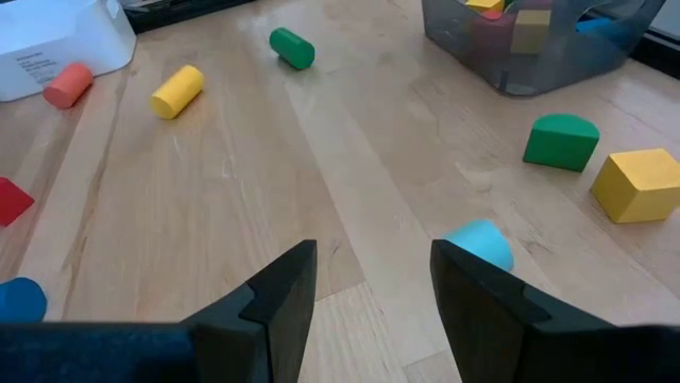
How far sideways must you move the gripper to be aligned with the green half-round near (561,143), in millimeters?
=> It's 135 millimeters to the right.
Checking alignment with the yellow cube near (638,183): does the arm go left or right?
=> Right, I think.
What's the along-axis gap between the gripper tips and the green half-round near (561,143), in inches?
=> 5.0 inches in the pointing direction.
